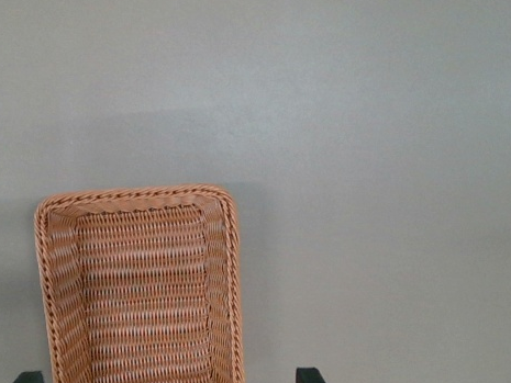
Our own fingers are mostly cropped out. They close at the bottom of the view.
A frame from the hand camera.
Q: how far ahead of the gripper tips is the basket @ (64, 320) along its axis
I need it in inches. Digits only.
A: 14.5
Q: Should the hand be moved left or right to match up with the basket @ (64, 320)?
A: left
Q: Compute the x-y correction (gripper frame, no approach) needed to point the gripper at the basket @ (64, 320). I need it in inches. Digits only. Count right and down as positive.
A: (-6.2, 4.3)
